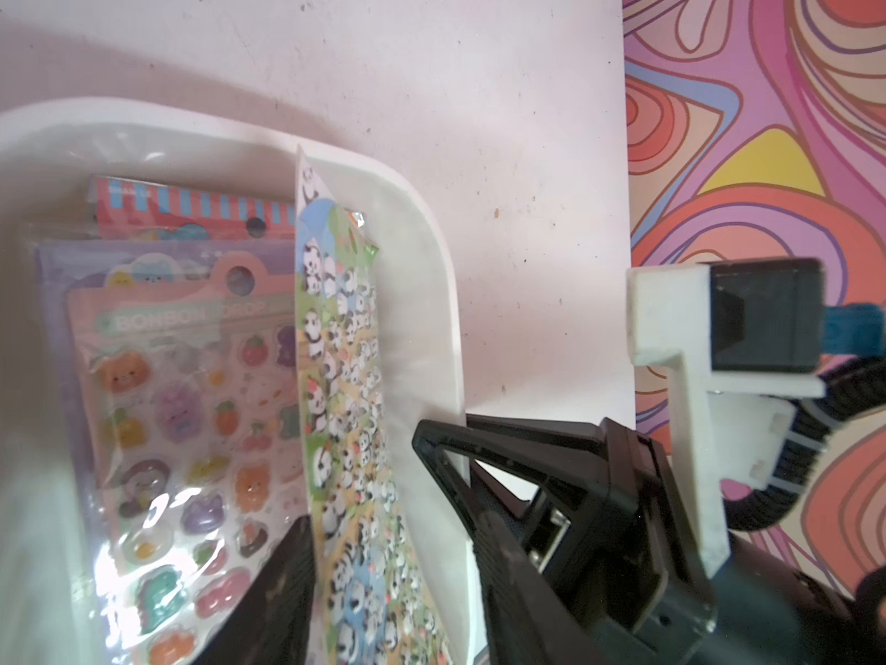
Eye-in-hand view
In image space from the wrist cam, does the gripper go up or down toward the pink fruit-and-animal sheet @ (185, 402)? up
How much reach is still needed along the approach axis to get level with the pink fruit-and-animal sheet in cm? 3.4 centimetres
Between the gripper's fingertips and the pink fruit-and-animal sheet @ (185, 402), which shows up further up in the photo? the pink fruit-and-animal sheet @ (185, 402)
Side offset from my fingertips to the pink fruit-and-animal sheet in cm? 6.7 centimetres left
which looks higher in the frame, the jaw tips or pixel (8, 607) the jaw tips
